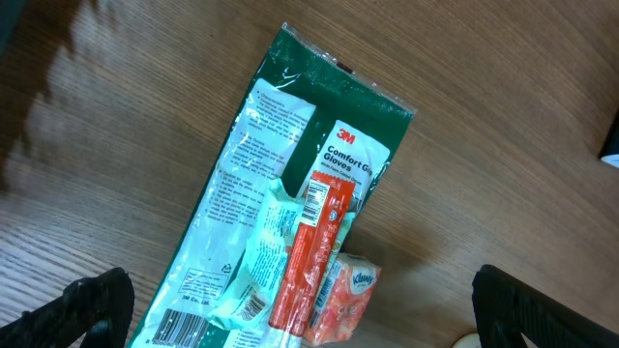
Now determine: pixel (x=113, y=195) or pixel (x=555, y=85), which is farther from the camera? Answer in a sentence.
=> Of the two, pixel (x=113, y=195) and pixel (x=555, y=85), the farther is pixel (x=555, y=85).
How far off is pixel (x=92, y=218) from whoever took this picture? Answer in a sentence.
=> Along the camera's viewing axis, pixel (x=92, y=218) is 23.8 centimeters out.
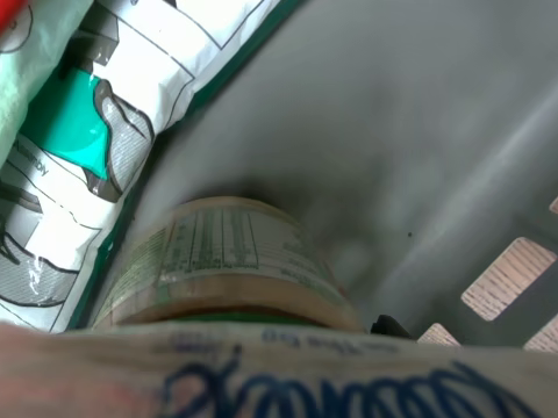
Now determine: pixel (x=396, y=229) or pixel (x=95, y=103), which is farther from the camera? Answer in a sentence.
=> Of the two, pixel (x=396, y=229) and pixel (x=95, y=103), the farther is pixel (x=396, y=229).
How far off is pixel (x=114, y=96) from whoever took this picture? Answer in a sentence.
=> Along the camera's viewing axis, pixel (x=114, y=96) is 8.6 centimeters out.
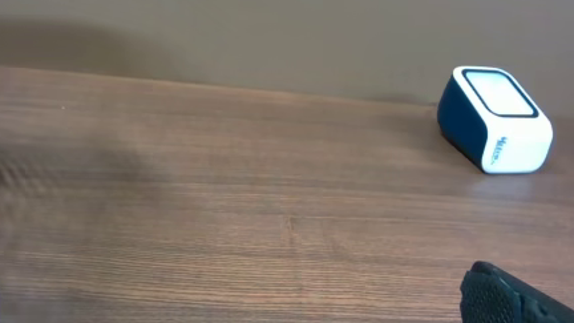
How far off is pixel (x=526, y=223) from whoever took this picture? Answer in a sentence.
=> Along the camera's viewing axis, pixel (x=526, y=223) is 44.4 centimeters out.
